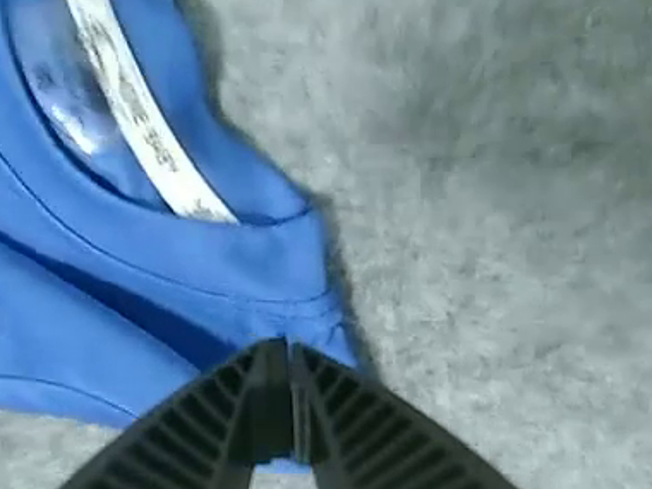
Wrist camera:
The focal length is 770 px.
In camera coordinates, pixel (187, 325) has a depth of 19.7 centimetres.
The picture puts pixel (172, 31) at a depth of 18.5 centimetres.
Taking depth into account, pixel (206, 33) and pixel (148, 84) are 2.6 centimetres apart.
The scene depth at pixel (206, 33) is 19.7 centimetres.
